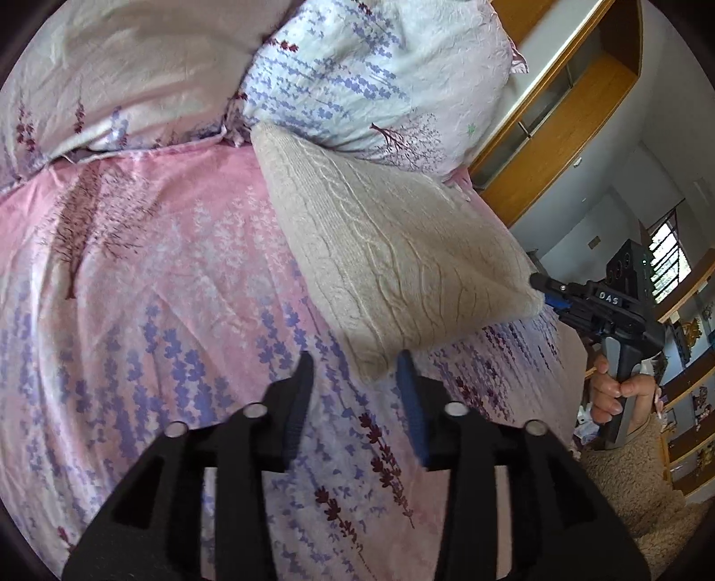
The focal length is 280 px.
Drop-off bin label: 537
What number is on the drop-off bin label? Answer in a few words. 537
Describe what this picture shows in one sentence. A cream cable-knit item lies on a pink and purple floral bed with pillows behind it, while a hand at the right holds a black gripper device to its edge and another gripper's dark fingers show in the foreground.
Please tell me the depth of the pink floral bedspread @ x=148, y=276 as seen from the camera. 0.122 m
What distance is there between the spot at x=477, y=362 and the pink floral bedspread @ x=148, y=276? 0.261 m
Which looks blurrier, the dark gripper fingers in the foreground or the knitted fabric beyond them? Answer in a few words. The gripper fingers
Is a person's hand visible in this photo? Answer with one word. Yes
